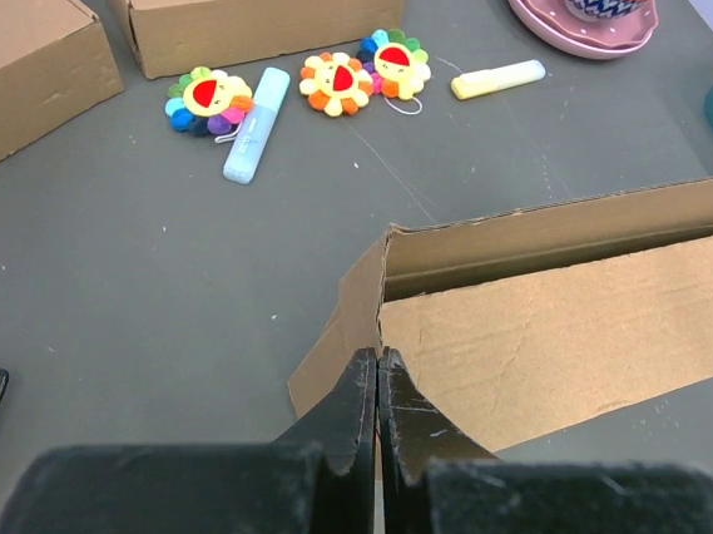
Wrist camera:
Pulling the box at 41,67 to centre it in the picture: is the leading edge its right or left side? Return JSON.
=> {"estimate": "right"}
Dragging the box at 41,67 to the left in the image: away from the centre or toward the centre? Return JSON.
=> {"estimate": "away from the centre"}
